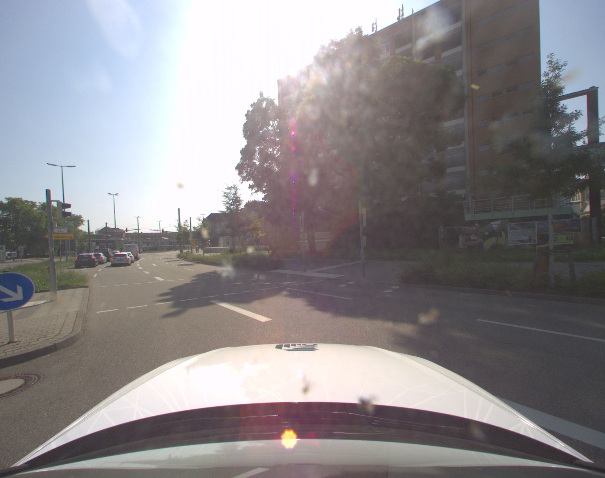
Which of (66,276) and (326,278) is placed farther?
(326,278)

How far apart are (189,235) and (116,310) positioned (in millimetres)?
31746

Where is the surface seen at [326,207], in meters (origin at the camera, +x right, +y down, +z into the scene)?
(1.89, -2.58, 21.51)

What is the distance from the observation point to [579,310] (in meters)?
5.65

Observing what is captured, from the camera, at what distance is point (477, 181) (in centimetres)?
826

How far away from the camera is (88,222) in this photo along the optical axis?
449 cm

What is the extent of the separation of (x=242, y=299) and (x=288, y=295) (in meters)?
1.49

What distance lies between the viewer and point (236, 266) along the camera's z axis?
20393mm

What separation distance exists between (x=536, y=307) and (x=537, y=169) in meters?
3.78

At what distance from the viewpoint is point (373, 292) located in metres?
8.23

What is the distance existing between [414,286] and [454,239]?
2106cm

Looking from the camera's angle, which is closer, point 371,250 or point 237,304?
point 237,304

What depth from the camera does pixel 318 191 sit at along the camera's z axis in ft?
69.5

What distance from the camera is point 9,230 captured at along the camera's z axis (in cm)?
7660

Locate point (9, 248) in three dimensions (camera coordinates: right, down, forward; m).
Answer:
(-88.74, 2.86, 74.36)

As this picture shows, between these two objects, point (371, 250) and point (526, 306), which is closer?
point (526, 306)

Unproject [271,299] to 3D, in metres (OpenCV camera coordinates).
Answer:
(-0.94, 1.78, 7.57)

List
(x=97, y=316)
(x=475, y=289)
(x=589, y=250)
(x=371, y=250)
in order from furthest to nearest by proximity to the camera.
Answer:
(x=371, y=250), (x=589, y=250), (x=475, y=289), (x=97, y=316)

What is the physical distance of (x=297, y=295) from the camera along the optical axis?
807 centimetres

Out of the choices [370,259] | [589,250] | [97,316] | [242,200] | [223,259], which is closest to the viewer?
[97,316]

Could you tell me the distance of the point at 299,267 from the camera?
17.7 metres

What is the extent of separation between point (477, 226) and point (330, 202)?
10129 millimetres

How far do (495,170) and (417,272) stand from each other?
13.1 feet
